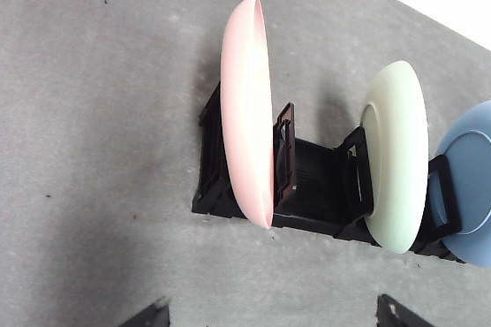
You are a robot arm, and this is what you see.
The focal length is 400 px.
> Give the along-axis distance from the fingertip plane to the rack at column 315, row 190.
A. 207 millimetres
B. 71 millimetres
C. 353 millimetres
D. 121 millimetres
C
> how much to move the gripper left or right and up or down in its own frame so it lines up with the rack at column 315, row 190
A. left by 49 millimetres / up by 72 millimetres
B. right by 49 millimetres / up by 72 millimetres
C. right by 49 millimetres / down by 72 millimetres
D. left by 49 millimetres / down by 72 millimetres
C
